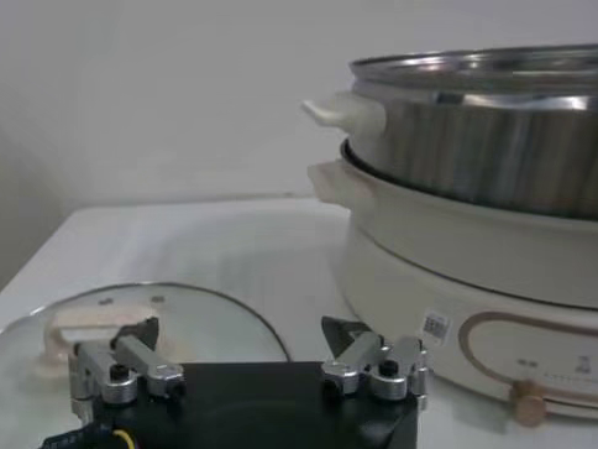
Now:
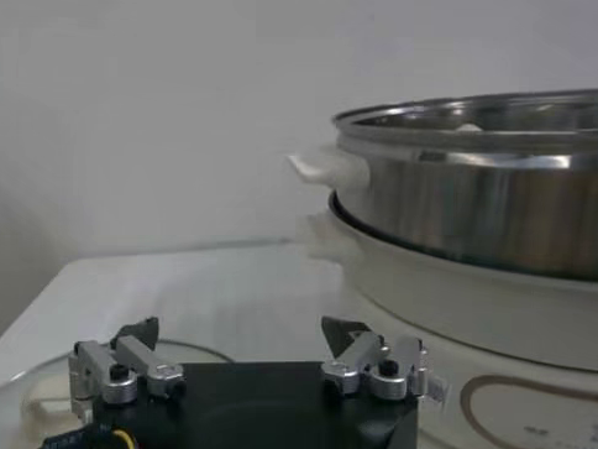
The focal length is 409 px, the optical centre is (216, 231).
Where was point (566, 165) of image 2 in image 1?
[584, 106]
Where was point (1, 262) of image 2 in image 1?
[7, 210]
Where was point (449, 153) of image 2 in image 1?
[466, 95]
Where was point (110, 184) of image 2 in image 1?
[116, 133]
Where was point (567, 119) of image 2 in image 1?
[585, 68]
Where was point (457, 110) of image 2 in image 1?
[476, 63]
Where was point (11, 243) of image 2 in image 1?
[17, 190]
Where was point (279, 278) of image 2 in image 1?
[284, 230]
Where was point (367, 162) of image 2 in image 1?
[384, 106]
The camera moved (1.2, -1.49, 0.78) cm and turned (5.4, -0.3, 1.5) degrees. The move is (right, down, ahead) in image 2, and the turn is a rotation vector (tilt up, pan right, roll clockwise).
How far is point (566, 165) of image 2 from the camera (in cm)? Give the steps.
Match in image 1: (584, 106)
Lens distortion: small
Without the rotation = (584, 106) rotated by (-5.4, 0.3, -1.5) degrees = (576, 137)
Disparity in y = 137 − 165 = -28 px
Pixels from centre = 137 − 231 = -94 px
Depth = (focal length × move down − pixels from centre × move ahead) ÷ disparity = (409 × (-1.49) − (-94) × 0.78) ÷ (-28) = (-609.41 − (-73.32)) ÷ (-28) = -536.09 ÷ (-28) = 19.1 cm
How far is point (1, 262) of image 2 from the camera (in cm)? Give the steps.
Match in image 1: (7, 210)
Lens distortion: small
Without the rotation = (7, 210) rotated by (-5.4, 0.3, -1.5) degrees = (10, 254)
Disparity in x = 10 − 1 = 9 px, too small to triangulate
Depth by eye ≈ 71.7 cm
